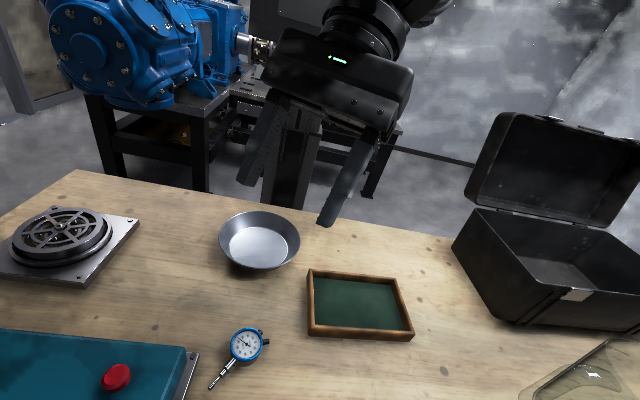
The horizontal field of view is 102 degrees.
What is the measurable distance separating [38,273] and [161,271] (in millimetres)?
145

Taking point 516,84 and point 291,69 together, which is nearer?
point 291,69

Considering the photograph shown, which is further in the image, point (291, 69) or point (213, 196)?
point (213, 196)

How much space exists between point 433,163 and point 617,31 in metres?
2.258

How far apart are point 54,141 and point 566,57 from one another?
528.8cm

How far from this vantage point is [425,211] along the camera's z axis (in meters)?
2.565

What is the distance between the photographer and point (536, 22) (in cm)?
289.0

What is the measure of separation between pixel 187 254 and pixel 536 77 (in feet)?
14.206

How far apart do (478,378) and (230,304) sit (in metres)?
0.399

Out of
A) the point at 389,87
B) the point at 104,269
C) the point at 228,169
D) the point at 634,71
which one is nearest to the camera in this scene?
the point at 389,87

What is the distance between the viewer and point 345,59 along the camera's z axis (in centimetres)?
19.1

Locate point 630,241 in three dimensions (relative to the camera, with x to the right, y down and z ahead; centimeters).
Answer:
(286.8, 38.3, 239.9)

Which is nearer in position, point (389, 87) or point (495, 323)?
point (389, 87)

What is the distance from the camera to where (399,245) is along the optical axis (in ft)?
2.013

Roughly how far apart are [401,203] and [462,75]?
1933mm

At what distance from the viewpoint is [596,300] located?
18.44 inches

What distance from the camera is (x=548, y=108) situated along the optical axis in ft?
11.266

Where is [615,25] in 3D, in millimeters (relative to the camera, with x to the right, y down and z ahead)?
(3245, -1916, 2852)

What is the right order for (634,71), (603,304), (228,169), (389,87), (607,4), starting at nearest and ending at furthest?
(389,87), (603,304), (228,169), (634,71), (607,4)

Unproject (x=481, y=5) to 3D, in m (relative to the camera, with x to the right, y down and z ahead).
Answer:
(1.739, -2.095, 2.797)

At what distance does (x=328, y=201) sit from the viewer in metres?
0.204

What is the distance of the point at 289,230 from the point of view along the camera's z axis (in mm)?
533

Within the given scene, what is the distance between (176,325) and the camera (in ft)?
1.176
